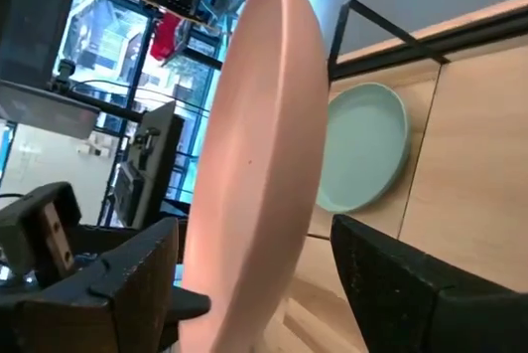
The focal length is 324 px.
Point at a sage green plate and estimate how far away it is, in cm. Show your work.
Location: (362, 145)
Edge pixels: (359, 208), (374, 83)
Size in pixels = sqrt((374 - 359)^2 + (208 - 83)^2) = 126 px
Real size ≈ 17.6 cm
Depth = focal length * real size / size in pixels = 324 * 17.6 / 126 = 45.3 cm
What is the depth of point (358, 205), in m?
0.426
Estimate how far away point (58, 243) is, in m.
0.181
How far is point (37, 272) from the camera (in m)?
0.170
